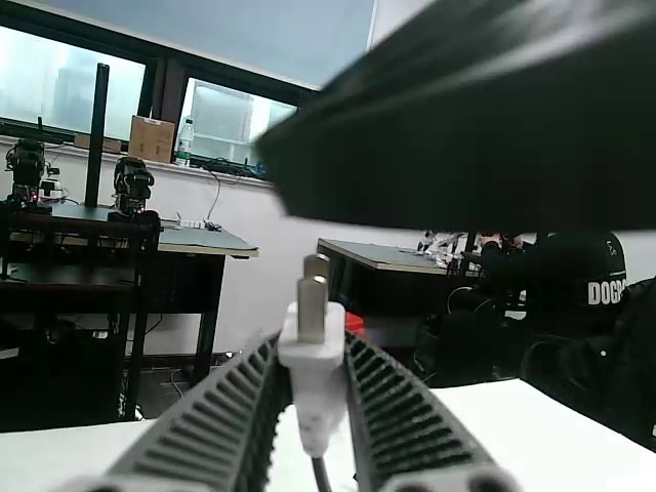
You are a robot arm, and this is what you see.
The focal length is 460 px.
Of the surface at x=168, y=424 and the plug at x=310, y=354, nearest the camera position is the surface at x=168, y=424.
